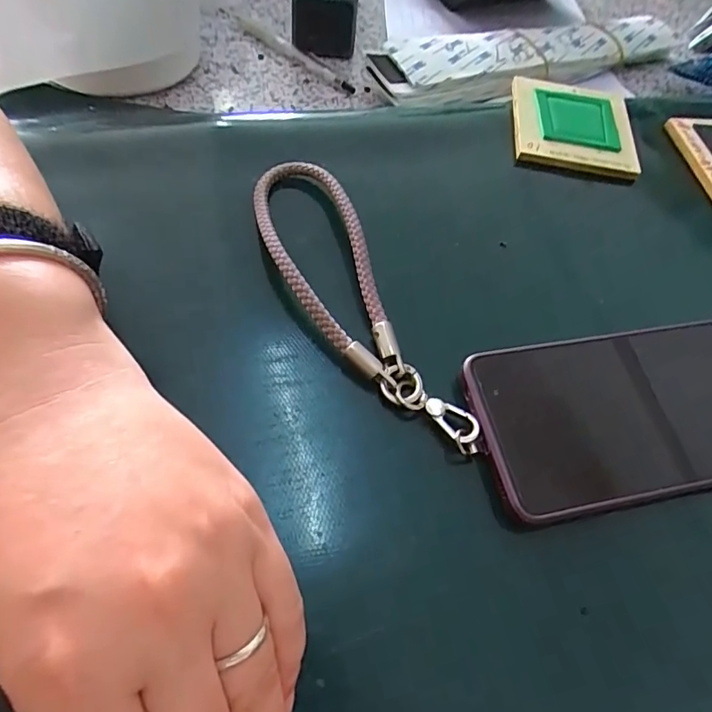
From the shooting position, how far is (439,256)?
42.9 cm

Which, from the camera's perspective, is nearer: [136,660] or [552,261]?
[136,660]

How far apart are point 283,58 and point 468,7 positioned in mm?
211

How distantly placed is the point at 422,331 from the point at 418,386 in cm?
26.7

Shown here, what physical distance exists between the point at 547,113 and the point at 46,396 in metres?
0.345

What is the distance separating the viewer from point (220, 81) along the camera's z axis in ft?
1.340

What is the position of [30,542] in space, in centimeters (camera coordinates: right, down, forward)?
(-7.4, 4.2, 11.5)

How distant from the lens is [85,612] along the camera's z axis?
109mm

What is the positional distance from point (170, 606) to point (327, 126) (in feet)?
1.007

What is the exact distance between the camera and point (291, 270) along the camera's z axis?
0.796 feet

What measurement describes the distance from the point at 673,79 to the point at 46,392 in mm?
578

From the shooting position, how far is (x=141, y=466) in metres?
0.134

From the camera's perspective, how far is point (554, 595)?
0.866 feet

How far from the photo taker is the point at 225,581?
5.19 inches

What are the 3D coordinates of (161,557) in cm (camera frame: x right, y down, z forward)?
(-4.6, 4.8, 12.0)

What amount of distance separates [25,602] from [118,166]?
0.256 metres

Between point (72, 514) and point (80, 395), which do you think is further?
point (80, 395)

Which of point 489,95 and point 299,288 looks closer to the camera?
point 299,288

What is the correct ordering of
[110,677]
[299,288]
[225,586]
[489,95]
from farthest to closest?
[489,95] > [299,288] > [225,586] > [110,677]

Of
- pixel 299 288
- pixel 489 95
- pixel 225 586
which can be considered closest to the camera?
pixel 225 586

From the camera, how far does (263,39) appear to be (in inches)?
17.24

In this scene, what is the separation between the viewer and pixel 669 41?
0.479 metres

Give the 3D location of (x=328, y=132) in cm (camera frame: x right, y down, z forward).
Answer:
(-1.9, -14.9, 33.8)
